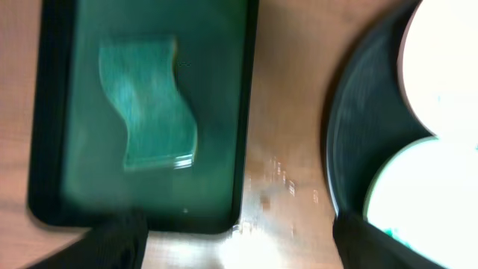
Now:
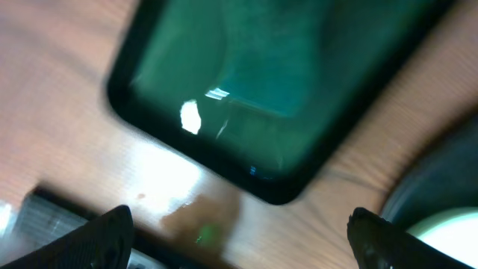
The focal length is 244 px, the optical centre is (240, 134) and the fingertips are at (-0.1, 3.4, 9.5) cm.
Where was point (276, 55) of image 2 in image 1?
[158, 114]
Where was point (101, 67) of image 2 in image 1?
[22, 193]
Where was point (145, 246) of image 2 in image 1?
out of view
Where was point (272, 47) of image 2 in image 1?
[152, 111]
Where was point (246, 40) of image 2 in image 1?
[133, 115]
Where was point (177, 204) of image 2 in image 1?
out of view
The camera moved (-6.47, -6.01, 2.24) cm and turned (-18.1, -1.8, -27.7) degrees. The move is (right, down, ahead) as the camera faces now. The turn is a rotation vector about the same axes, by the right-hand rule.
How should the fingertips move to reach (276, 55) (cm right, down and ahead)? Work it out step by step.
Match in image 1: (158, 114)
Lens distortion: small
Corrected for the turn = (158, 114) rotated by (18.1, 1.8, 27.7) degrees = (198, -4)
Disparity in x = 198 − 276 = -78 px
Pixels from centre = 198 − 240 = -42 px
Depth = (focal length × move right − pixels from centre × move ahead) ÷ disparity = (244 × (-6.47) − (-42) × 2.24) ÷ (-78) = (-1578.68 − (-94.08)) ÷ (-78) = -1484.6 ÷ (-78) = 19.0 cm
Right of the camera = (x − centre x) × depth ÷ focal length = (276 − 240) × 19.0 ÷ 244 = 2.8 cm
Down from the camera = (y − centre y) × depth ÷ focal length = (55 − 134) × 19.0 ÷ 244 = -6.2 cm
Offset = (right, down, depth) − fingertips = (2.8, -6.2, 19.0) − (-0.1, 3.4, 9.5) = (2.9, -9.6, 9.5) cm
Would the fingertips close on that exact spot? no
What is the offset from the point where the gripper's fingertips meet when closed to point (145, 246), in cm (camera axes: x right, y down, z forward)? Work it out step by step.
Match in image 1: out of view, so can't triangulate
Depth by eye ≈ 28.9 cm
Right of the camera ≈ -11.4 cm
Down from the camera ≈ 13.5 cm
Offset = (right, down, depth) − fingertips = (-11.4, 13.5, 28.9) − (-0.1, 3.4, 9.5) = (-11.3, 10.1, 19.4) cm
Would the fingertips close on that exact spot? no
